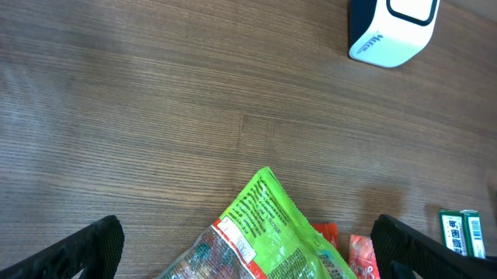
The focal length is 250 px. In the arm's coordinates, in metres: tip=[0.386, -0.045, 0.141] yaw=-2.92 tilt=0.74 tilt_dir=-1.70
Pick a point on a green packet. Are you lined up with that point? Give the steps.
Green packet: pixel (261, 243)
Spot straight below the gripper: (199, 211)
Error right in the picture ≈ 0.054 m
Error up in the picture ≈ -0.027 m
Picture right, in the arm's axes = (cos(yaw), sin(yaw)) = (cos(-2.92), sin(-2.92)) = (-0.976, -0.220)
Picture up, in the arm's axes = (-sin(yaw), cos(yaw)) = (0.220, -0.976)
Move = error right × picture right + error up × picture up = 0.054 × (-0.976, -0.220) + (-0.027) × (0.220, -0.976) = (-0.059, 0.014) m
Goal = tip + move = (0.386, -0.045) + (-0.059, 0.014) = (0.327, -0.031) m
Length of the move = √((-0.059)² + 0.014²) = 0.061 m
Lined up (within 0.02 m)? 0.061 ≥ 0.02, so no
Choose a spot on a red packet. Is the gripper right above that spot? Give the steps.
Red packet: pixel (361, 256)
Spot straight below the gripper: (199, 211)
Error right in the picture ≈ 0.163 m
Error up in the picture ≈ -0.045 m
Picture right, in the arm's axes = (cos(yaw), sin(yaw)) = (cos(-2.92), sin(-2.92)) = (-0.976, -0.220)
Picture up, in the arm's axes = (-sin(yaw), cos(yaw)) = (0.220, -0.976)
Move = error right × picture right + error up × picture up = 0.163 × (-0.976, -0.220) + (-0.045) × (0.220, -0.976) = (-0.169, 0.008) m
Goal = tip + move = (0.386, -0.045) + (-0.169, 0.008) = (0.217, -0.037) m
Length of the move = √((-0.169)² + 0.008²) = 0.169 m
Lined up (within 0.02 m)? 0.169 ≥ 0.02, so no
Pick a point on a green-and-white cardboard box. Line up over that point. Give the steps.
Green-and-white cardboard box: pixel (460, 222)
Spot straight below the gripper: (199, 211)
Error right in the picture ≈ 0.310 m
Error up in the picture ≈ -0.013 m
Picture right, in the arm's axes = (cos(yaw), sin(yaw)) = (cos(-2.92), sin(-2.92)) = (-0.976, -0.220)
Picture up, in the arm's axes = (-sin(yaw), cos(yaw)) = (0.220, -0.976)
Move = error right × picture right + error up × picture up = 0.310 × (-0.976, -0.220) + (-0.013) × (0.220, -0.976) = (-0.305, -0.056) m
Goal = tip + move = (0.386, -0.045) + (-0.305, -0.056) = (0.081, -0.101) m
Length of the move = √((-0.305)² + (-0.056)²) = 0.310 m
Lined up before the move (within 0.02 m)? 0.310 ≥ 0.02, so no
